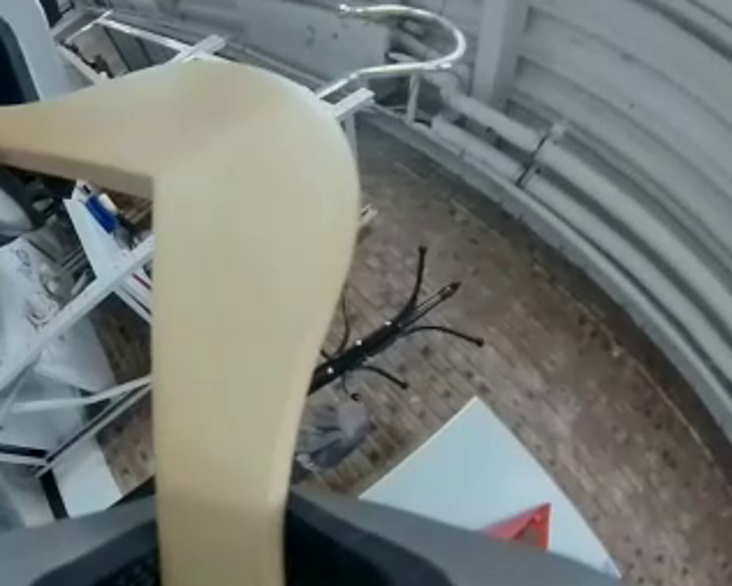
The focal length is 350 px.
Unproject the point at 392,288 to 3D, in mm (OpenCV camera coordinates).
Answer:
(113, -19, 1520)

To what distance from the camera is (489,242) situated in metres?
1.629

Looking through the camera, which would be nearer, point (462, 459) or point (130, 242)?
point (462, 459)

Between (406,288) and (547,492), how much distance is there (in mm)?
988

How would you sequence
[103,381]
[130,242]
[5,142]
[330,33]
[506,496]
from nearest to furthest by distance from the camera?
[5,142], [506,496], [103,381], [130,242], [330,33]

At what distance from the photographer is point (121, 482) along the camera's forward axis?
1101 mm

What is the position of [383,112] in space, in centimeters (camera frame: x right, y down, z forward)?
(12.7, -93.6, 177.6)

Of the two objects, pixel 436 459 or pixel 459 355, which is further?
pixel 459 355

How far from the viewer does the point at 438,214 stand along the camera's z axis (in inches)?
66.52

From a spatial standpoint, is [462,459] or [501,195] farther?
[501,195]

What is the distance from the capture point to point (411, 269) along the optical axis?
1.560 meters

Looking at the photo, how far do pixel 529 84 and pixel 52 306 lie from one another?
230.5cm

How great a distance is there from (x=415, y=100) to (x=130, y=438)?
2.019 m

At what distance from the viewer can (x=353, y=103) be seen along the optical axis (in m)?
1.029

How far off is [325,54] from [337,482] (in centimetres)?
216.6

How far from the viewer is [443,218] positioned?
1681mm

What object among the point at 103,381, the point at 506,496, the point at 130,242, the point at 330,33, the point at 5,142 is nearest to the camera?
the point at 5,142

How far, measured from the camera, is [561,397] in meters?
1.341

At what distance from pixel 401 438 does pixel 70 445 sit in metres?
1.377

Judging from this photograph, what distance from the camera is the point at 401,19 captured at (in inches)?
63.99

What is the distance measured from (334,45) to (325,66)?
185 millimetres

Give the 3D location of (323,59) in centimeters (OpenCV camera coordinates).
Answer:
(-17.6, -138.1, 187.6)

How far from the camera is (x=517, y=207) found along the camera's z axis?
1.689 metres
